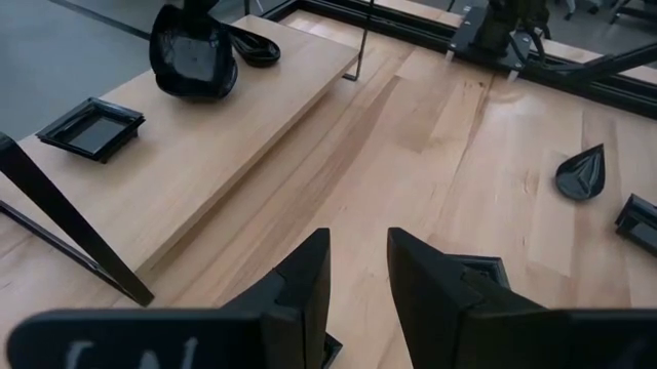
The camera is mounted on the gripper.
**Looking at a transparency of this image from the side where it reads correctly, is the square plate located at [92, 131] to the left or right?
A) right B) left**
B) left

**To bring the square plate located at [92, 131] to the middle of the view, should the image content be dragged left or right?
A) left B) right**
B) right

